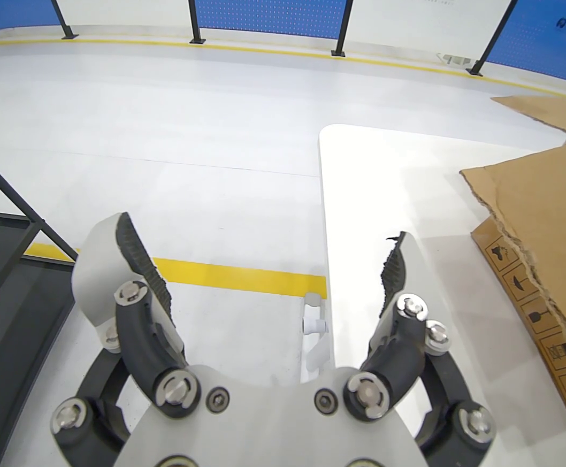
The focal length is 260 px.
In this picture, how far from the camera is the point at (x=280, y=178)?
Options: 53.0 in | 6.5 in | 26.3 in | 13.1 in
53.0 in
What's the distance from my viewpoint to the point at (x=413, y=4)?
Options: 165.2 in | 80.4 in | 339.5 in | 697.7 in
80.4 in
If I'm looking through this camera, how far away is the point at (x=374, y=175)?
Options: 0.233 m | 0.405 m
0.405 m
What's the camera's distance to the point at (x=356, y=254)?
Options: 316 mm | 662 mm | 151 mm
316 mm
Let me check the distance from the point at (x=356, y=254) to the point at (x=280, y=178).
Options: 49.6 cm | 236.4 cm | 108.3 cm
108.3 cm
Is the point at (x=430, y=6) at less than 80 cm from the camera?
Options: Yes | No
No
